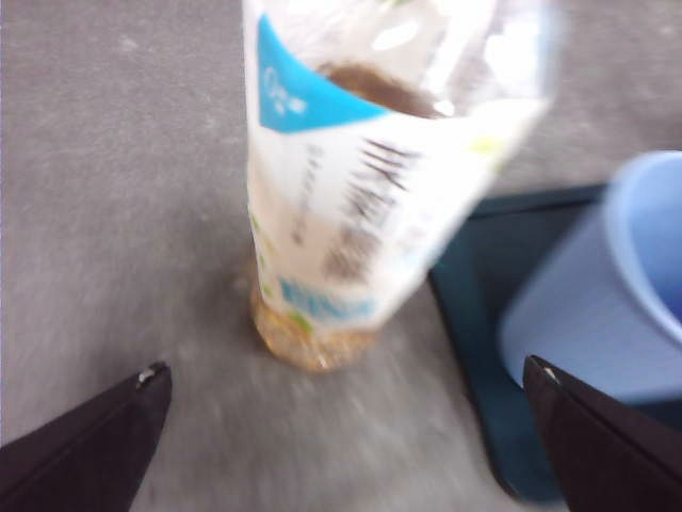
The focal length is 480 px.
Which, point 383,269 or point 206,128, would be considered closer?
point 383,269

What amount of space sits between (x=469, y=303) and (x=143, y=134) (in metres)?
0.209

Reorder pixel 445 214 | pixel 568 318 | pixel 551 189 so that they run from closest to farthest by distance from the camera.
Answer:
1. pixel 445 214
2. pixel 568 318
3. pixel 551 189

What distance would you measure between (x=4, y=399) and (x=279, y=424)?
0.388 feet

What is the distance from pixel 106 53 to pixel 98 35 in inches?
0.70

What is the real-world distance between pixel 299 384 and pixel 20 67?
10.03 inches

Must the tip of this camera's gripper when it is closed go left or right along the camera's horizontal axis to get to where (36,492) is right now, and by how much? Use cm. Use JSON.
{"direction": "left", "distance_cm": 5.1}

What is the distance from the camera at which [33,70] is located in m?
0.292

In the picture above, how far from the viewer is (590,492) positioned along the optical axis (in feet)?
0.308

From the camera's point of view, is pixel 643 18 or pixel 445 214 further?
pixel 643 18

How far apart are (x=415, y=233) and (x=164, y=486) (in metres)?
0.171

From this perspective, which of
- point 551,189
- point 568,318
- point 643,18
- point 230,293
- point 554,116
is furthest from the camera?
point 643,18

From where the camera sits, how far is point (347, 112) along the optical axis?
76 millimetres

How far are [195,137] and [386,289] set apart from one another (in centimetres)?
21.1

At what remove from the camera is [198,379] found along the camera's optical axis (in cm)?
22.4

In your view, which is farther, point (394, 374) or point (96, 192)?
point (96, 192)

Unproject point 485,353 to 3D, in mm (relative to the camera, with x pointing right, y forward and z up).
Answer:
(69, 246, -49)

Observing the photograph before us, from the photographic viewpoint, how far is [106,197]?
10.25 inches

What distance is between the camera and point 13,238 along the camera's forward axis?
0.242m

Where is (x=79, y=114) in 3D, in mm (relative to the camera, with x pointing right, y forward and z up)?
(-156, 282, 82)

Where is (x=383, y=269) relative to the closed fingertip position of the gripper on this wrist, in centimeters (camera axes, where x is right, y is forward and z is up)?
(0.7, -1.3, 2.7)

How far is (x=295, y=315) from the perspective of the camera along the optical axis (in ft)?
0.501

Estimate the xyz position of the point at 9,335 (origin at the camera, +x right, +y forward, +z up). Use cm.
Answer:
(-15.5, 22.1, -3.6)

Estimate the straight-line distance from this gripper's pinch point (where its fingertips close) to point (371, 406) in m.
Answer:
0.115

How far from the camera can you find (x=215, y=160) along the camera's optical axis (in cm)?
28.2

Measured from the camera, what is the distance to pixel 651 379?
0.172 metres

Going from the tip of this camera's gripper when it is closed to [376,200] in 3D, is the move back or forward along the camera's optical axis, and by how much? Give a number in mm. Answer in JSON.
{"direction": "back", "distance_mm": 34}
